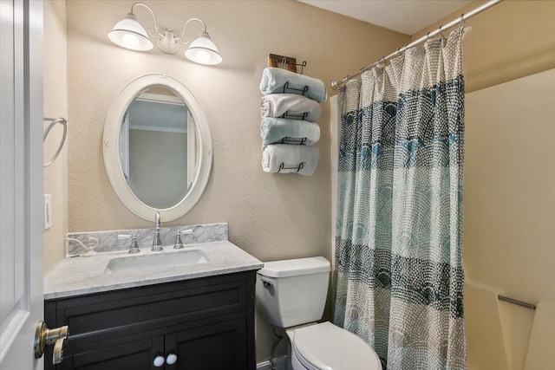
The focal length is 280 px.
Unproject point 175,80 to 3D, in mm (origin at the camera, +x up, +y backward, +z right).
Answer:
(601, -1615, -583)

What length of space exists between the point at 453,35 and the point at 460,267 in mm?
1055

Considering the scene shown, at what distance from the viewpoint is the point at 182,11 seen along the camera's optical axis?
163cm

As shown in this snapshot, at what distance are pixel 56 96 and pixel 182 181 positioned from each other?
0.69m

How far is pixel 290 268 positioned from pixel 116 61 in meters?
1.49

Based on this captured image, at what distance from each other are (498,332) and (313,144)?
64.0 inches

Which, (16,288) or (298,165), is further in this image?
(298,165)

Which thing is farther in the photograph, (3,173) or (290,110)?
(290,110)

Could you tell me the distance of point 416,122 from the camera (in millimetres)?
1428

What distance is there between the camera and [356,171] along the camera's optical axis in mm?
1816

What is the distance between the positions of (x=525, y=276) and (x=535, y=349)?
370mm

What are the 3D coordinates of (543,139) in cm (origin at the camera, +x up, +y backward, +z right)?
(25, -155, 146)

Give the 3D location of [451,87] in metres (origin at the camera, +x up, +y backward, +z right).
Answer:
(0.45, -1.29, 0.80)

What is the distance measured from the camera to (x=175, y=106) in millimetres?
1627

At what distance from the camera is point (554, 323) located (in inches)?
57.0

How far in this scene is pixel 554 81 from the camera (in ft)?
4.93

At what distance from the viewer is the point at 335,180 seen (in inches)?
80.5

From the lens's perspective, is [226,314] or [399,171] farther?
[399,171]

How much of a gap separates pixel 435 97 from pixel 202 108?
1250mm

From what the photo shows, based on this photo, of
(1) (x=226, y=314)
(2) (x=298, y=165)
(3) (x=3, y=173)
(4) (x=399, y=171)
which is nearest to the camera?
(3) (x=3, y=173)

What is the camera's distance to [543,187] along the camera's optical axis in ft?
5.07

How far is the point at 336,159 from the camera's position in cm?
200

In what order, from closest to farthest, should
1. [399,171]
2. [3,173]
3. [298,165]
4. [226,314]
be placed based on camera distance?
[3,173]
[226,314]
[399,171]
[298,165]
